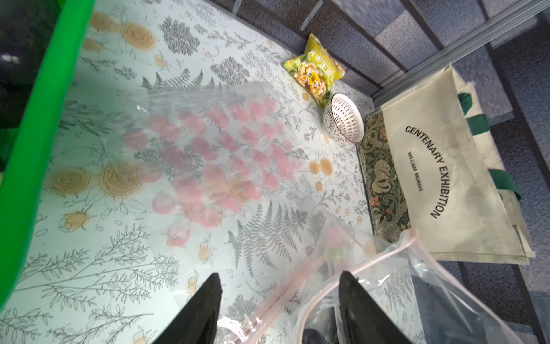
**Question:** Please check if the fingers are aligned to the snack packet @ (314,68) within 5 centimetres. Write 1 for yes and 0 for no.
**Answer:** 0

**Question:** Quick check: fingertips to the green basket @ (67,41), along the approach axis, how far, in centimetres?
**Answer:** 10.8 centimetres

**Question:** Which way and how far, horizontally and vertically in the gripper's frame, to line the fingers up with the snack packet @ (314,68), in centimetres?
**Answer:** right by 8.0 centimetres; up by 8.4 centimetres

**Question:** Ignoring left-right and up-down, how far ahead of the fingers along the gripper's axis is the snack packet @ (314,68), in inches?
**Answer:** 16.3 inches

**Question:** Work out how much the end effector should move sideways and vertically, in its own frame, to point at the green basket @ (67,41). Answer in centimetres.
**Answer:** left by 15.7 centimetres; up by 10.4 centimetres

